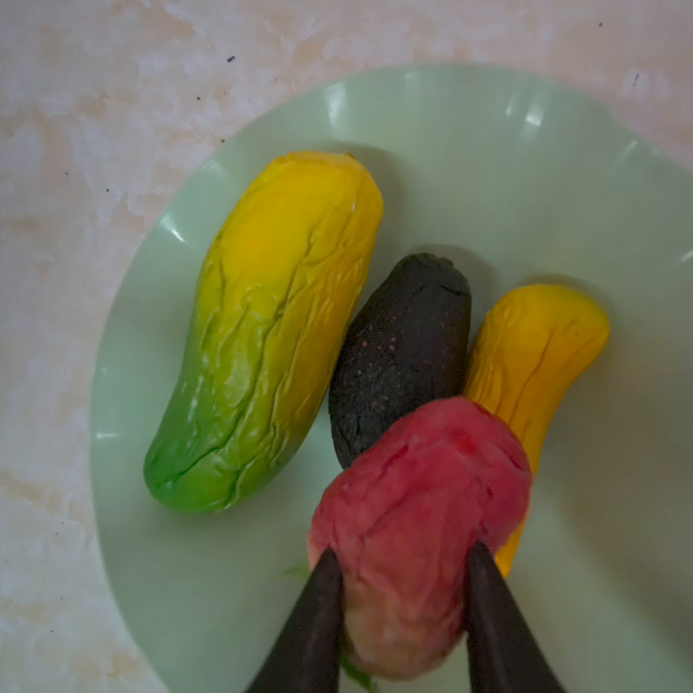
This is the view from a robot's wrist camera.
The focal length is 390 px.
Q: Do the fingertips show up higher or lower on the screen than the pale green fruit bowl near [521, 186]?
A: lower
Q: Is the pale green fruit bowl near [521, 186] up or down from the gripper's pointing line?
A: up
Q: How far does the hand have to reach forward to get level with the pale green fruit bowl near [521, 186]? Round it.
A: 9 cm
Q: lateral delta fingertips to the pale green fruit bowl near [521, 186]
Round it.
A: right 5 cm
